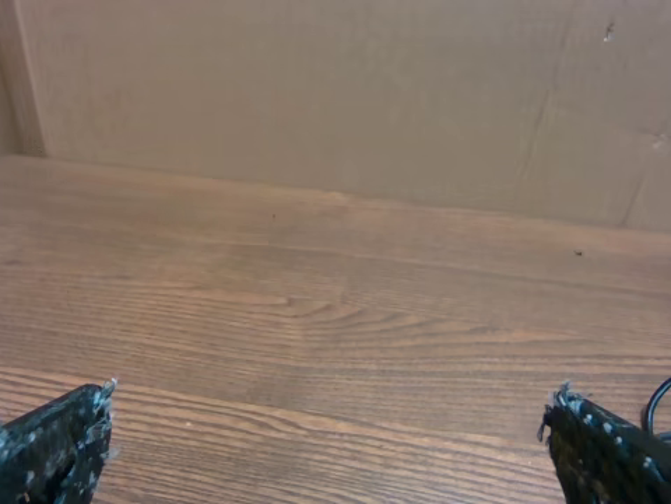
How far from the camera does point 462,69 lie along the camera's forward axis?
0.544m

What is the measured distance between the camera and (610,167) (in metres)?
0.573

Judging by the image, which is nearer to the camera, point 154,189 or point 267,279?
point 267,279

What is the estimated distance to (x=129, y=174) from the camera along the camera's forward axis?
0.640 meters

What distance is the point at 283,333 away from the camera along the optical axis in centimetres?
37.1

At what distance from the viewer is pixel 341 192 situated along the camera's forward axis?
0.637 metres

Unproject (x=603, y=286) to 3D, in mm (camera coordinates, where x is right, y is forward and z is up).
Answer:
(279, 469, -36)

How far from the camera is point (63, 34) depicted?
1.934 feet

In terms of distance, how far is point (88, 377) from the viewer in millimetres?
316

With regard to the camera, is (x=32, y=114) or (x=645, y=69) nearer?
(x=645, y=69)

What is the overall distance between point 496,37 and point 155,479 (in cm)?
54.6

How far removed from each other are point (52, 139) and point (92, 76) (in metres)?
0.124

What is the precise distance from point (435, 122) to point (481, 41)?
0.105 metres

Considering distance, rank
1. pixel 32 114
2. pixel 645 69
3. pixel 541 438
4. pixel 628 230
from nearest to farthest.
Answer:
pixel 541 438
pixel 645 69
pixel 628 230
pixel 32 114

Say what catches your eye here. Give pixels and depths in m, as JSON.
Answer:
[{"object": "brown cardboard wall", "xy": [306, 84], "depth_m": 0.577}]

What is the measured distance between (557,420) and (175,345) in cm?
31.0

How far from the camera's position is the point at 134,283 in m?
0.417

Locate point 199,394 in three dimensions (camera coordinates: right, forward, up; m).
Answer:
(-0.093, 0.310, -0.097)
